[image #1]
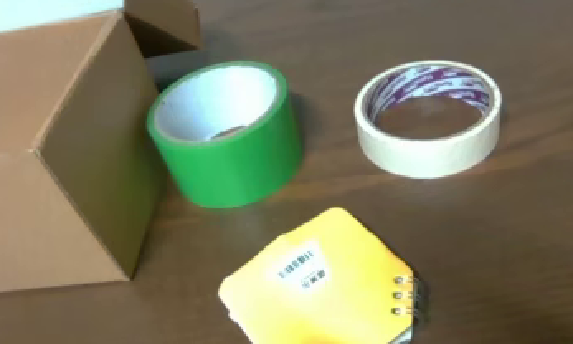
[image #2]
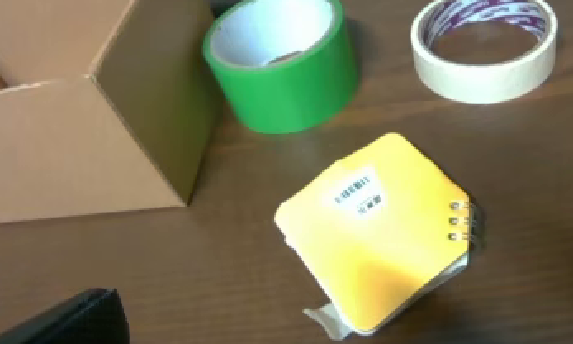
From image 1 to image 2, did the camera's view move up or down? Down
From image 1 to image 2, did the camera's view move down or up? Down
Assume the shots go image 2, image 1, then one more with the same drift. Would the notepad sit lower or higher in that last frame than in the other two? Lower
